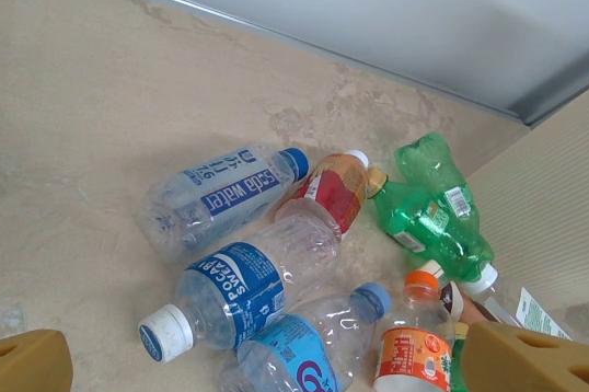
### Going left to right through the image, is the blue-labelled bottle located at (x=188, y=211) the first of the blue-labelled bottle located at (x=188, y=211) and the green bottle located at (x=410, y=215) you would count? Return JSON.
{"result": "yes"}

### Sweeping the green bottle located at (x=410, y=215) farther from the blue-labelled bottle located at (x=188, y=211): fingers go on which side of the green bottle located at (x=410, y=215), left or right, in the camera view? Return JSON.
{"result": "left"}

